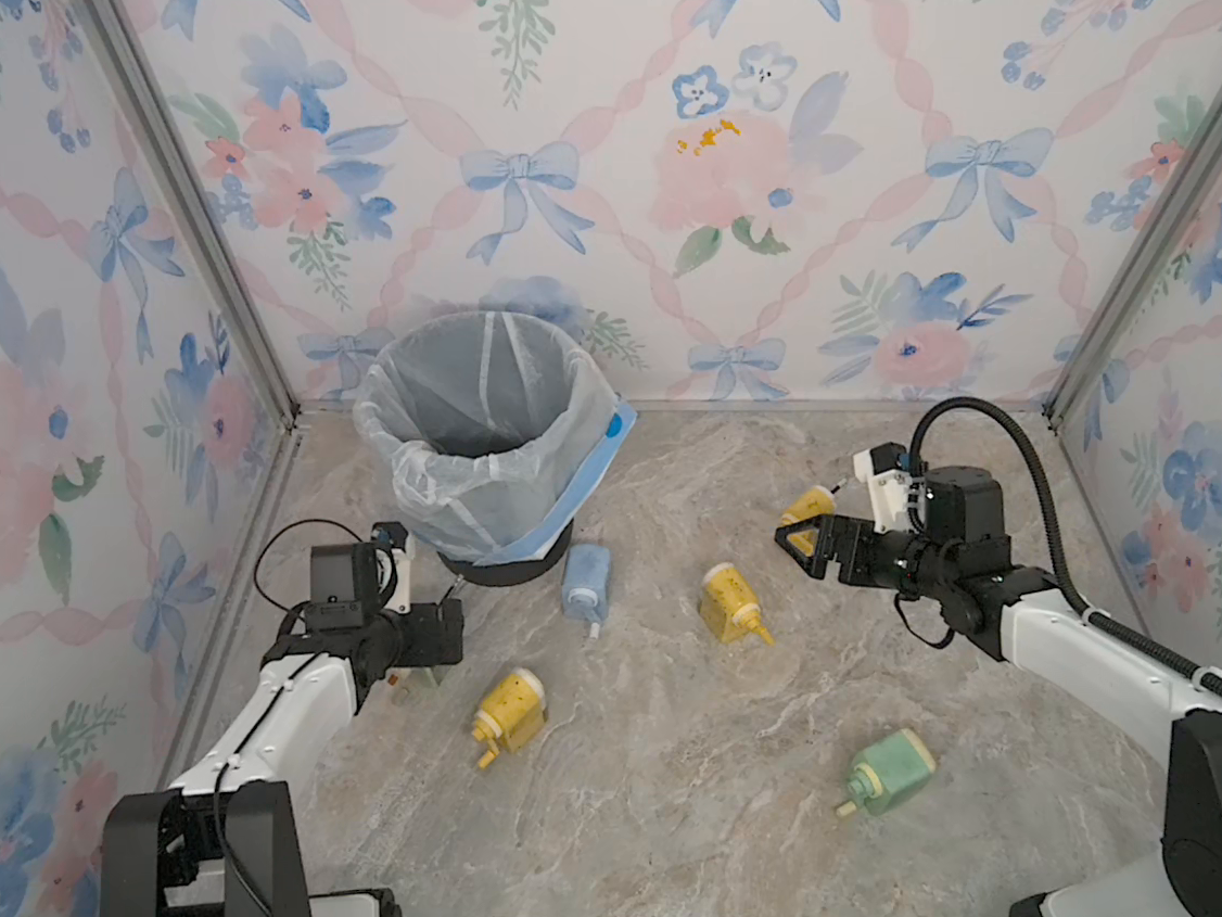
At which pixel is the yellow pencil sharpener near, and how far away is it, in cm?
(511, 716), 84.8 cm
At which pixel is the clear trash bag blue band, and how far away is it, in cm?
(503, 425), 103.1 cm
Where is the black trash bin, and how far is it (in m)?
(489, 576), 1.034 m
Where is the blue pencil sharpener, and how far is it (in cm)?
(588, 569), 95.9 cm
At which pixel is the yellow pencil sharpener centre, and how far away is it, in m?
(728, 605), 0.932 m
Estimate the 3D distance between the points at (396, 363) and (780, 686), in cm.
57.6
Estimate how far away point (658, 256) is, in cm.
107.4
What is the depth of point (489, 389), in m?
1.005
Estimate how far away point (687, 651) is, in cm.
97.9
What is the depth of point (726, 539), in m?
1.080
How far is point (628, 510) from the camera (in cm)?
110.8
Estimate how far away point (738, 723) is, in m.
0.921
